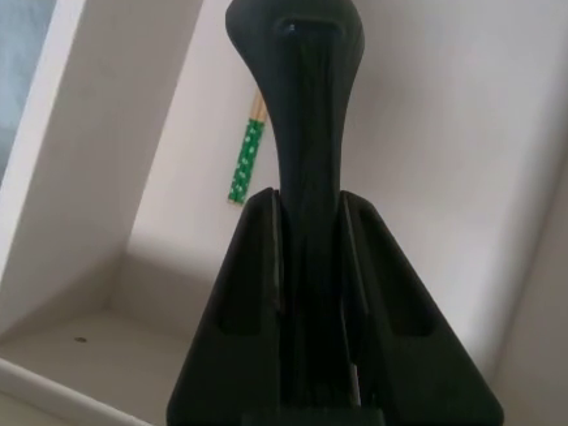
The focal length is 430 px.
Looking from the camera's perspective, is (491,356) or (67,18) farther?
(491,356)

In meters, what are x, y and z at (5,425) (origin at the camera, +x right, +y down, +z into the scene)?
(-0.152, 0.116, 0.226)

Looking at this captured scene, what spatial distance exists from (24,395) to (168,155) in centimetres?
21.4

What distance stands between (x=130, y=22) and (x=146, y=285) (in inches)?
8.59

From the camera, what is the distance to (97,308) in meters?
0.37

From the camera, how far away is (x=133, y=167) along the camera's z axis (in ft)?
1.16

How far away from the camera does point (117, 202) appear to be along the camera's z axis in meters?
0.35

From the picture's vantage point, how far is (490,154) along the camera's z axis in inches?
13.68

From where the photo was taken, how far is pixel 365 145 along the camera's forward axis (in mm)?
360

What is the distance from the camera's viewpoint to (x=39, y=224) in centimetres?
26.6

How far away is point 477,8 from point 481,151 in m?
0.12

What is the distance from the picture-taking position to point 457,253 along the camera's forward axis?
0.35 metres

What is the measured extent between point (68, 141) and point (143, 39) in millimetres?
99

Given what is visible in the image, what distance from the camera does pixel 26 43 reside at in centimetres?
90.7

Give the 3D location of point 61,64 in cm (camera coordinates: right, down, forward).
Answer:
(-13.1, -8.7, 24.6)

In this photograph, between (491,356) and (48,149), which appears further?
(491,356)

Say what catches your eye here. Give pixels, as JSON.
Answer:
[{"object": "spoon", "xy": [298, 74]}]
